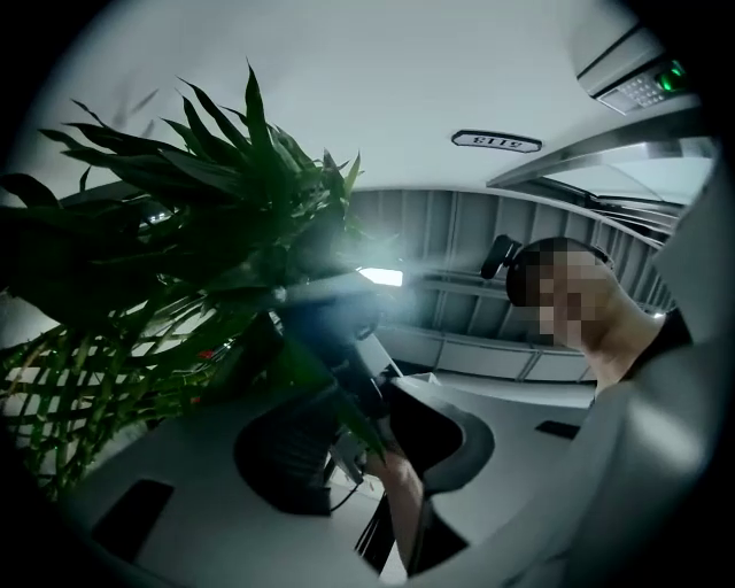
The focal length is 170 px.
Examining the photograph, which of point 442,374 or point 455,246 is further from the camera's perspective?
point 442,374

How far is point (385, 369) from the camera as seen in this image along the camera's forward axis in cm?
17.2

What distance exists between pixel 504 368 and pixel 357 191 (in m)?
3.03

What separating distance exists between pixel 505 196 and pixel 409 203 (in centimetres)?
106.7

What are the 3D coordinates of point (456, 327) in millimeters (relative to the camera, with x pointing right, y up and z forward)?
(1297, -517, 2268)

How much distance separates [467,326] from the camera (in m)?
2.19

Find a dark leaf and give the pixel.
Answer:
(361, 428)

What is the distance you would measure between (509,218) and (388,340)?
6.976 feet

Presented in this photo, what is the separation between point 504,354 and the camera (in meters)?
1.82

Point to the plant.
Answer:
[172,229]

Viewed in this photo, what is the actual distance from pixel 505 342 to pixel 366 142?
8.637 ft

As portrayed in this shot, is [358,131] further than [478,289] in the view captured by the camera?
No

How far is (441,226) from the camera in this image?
1.81 meters

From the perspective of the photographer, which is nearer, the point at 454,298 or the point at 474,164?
the point at 474,164

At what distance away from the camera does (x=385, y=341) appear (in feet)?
7.93

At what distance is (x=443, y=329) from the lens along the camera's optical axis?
234.9cm

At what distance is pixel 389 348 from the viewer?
2449 millimetres

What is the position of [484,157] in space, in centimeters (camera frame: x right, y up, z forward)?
(45.4, 51.1, 48.6)

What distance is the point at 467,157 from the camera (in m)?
0.52
